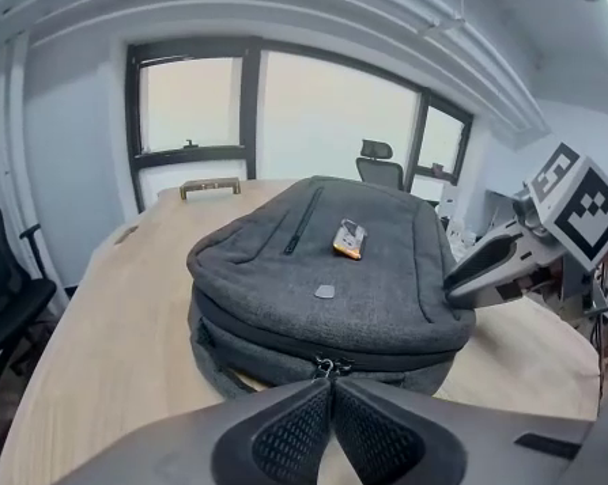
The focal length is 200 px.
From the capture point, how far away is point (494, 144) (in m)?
1.889

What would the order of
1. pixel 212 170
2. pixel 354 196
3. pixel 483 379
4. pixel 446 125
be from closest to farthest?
pixel 483 379 → pixel 354 196 → pixel 212 170 → pixel 446 125

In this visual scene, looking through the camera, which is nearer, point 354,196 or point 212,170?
point 354,196

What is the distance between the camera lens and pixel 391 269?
23.6 cm

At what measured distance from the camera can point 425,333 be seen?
0.423 ft

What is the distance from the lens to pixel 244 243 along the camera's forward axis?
0.844ft

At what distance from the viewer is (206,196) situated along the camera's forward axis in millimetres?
734

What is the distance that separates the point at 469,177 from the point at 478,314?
2753 mm

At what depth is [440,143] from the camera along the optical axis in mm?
2008

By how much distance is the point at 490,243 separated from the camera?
7.07 inches

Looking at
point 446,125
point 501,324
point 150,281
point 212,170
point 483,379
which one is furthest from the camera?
point 446,125

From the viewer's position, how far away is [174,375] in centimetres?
14.5

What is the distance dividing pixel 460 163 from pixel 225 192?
2.748 metres

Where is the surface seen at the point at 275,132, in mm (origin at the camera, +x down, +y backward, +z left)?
(-882, -1595, 234)

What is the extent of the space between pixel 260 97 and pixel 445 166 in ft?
7.040

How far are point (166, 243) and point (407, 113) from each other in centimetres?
232.2

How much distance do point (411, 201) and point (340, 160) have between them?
1634 millimetres

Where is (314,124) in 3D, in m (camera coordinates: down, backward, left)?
(-0.994, -1.651, -0.075)

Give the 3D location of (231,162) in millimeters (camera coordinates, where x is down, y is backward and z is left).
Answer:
(-629, -1563, 557)

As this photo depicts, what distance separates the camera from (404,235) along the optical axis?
298mm

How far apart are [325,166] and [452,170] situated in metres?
1.717

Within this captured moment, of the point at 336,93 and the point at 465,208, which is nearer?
the point at 336,93
